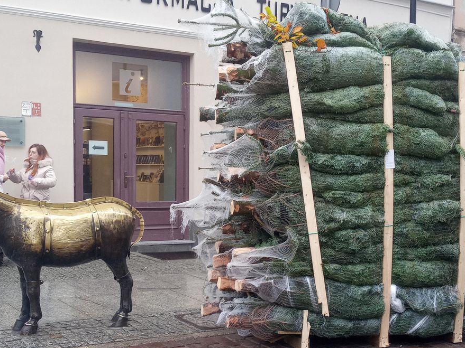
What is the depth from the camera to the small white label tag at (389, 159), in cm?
518.8
